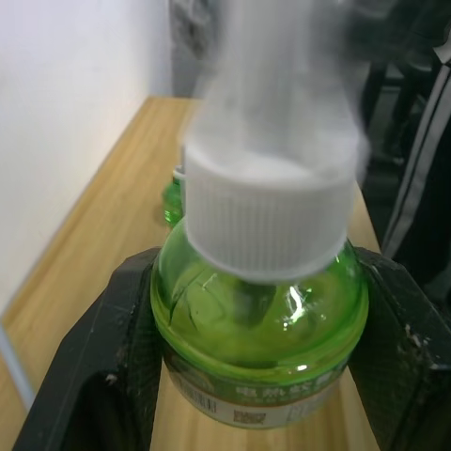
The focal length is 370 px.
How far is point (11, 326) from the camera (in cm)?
26.7
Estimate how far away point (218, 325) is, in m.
0.064
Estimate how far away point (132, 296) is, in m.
0.068
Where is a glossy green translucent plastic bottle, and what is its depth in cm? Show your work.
Pixel: (256, 354)
Edges: (154, 316), (355, 344)
Apparent size = sqrt((355 - 154)^2 + (344 - 316)^2) = 203 px
True size: about 3.7 cm
Depth = focal length * true size / apparent size = 370 * 3.7 / 203 = 6.7 cm
